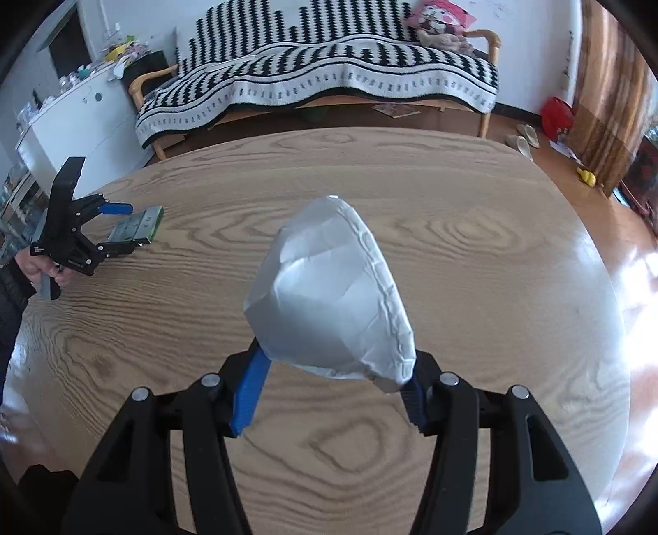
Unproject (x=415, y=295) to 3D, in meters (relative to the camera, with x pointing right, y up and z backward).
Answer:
(0.065, -0.020, -0.184)

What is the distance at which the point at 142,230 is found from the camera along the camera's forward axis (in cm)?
25.1

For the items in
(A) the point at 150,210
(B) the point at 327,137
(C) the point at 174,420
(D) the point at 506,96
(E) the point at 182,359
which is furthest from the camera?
(D) the point at 506,96

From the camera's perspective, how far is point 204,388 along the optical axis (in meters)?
0.069

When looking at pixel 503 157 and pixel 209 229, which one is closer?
pixel 209 229

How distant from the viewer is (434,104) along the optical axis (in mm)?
787

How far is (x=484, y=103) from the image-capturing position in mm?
698

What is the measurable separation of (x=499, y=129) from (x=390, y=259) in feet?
5.537

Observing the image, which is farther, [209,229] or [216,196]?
[216,196]

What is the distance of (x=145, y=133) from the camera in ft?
2.779

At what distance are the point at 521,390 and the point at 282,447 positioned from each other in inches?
5.63

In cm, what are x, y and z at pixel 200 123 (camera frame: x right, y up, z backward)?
(-55.7, 62.6, -84.7)

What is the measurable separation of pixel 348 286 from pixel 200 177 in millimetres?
335

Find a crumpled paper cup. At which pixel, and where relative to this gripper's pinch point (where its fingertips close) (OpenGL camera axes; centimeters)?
(329,288), offset (-0.1, 3.1, 5.4)

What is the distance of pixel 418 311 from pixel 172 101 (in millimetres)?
1217

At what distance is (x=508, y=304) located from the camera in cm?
16.8

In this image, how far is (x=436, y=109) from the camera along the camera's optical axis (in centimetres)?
132.9

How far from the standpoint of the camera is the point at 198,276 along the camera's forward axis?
0.710 ft
